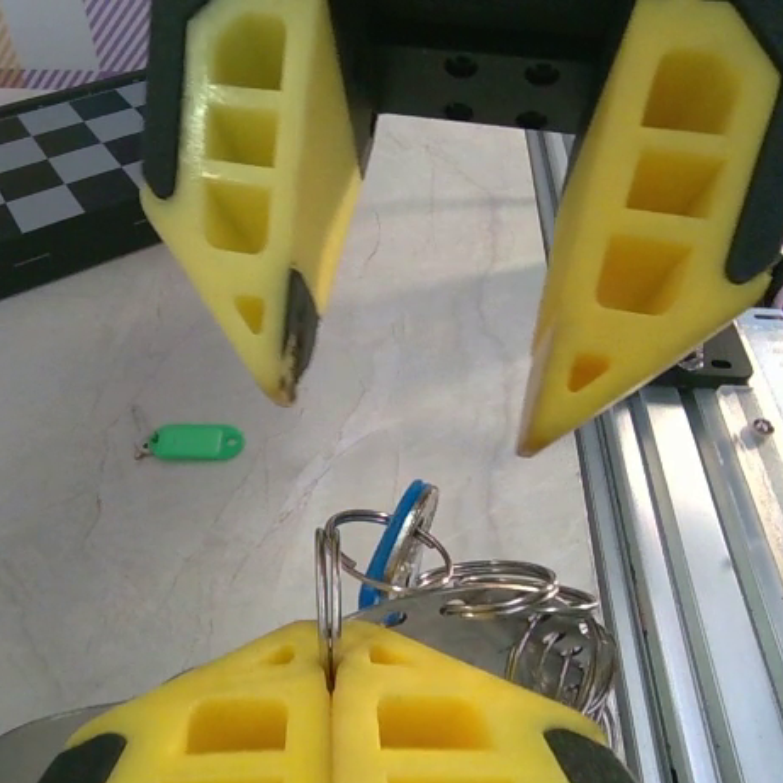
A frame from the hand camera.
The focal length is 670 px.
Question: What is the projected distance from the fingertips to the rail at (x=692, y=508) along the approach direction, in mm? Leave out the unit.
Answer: 197

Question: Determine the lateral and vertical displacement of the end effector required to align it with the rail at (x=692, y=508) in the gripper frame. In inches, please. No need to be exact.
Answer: right 7, then down 4

